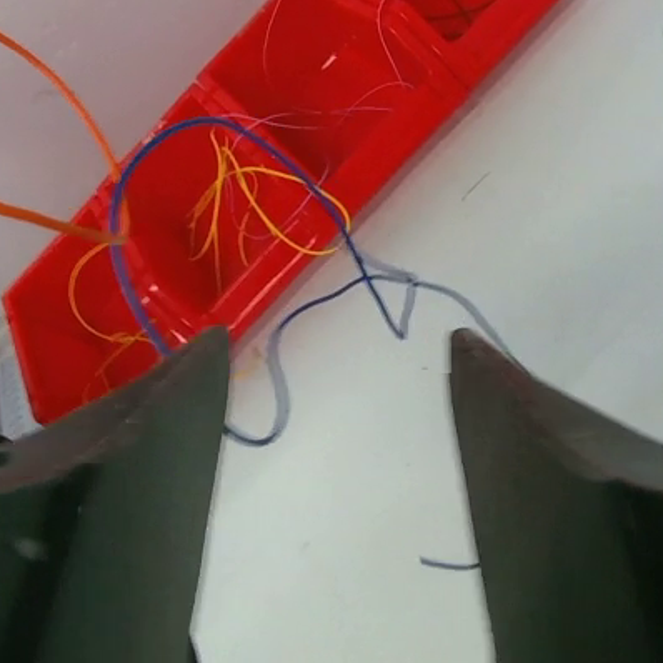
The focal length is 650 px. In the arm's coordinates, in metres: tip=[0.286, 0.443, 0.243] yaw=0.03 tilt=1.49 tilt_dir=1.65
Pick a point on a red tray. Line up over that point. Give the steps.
Red tray: at (407, 62)
Where the gripper would land: (587, 522)
Offset right in the image ≈ -0.038 m
Offset up in the image ≈ 0.276 m
Image right, in the arm's axes = (cos(yaw), sin(yaw)) = (cos(0.03), sin(0.03)) = (1.000, 0.030)
Image up, in the arm's axes = (-sin(yaw), cos(yaw)) = (-0.030, 1.000)
Move = offset right × image right + offset up × image up = -0.038 × (1.000, 0.030) + 0.276 × (-0.030, 1.000) = (-0.046, 0.275) m
Goal = tip + move = (0.286, 0.443) + (-0.046, 0.275) = (0.240, 0.718) m
Distance to move = √((-0.046)² + 0.275²) = 0.279 m
Already lined up (within 0.02 m)? 0.279 ≥ 0.02, so no
